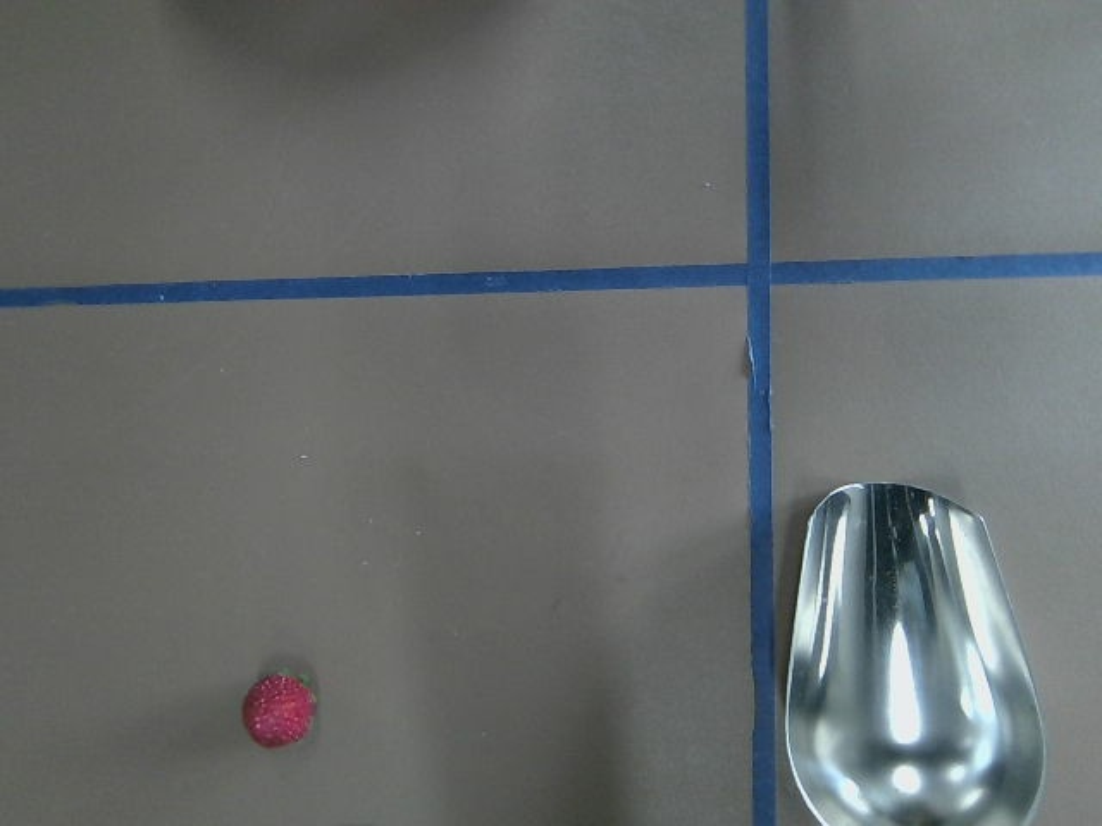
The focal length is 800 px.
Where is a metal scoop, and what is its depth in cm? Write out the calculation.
Pixel: (911, 663)
Endpoints: (791, 654), (1023, 654)
Size in pixels = 1023 - 791 = 232 px
Physical size ≈ 9.3 cm
Depth = focal length * physical size / size in pixels = 800 * 9.3 / 232 = 32.1 cm
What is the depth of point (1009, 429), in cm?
34.4
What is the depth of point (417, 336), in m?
0.38
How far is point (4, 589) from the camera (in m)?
0.40
